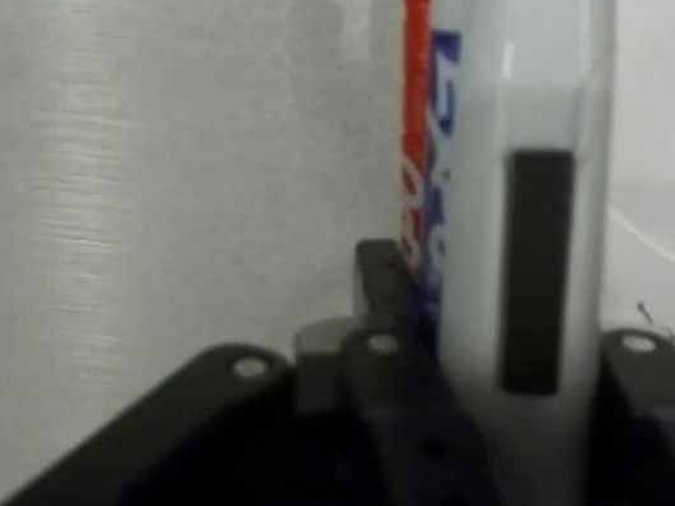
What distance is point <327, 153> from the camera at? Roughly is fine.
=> Estimated at 0.27 meters.
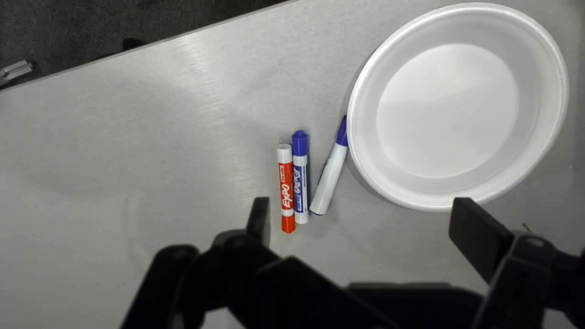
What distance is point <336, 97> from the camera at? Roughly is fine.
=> Estimated at 0.38 meters.
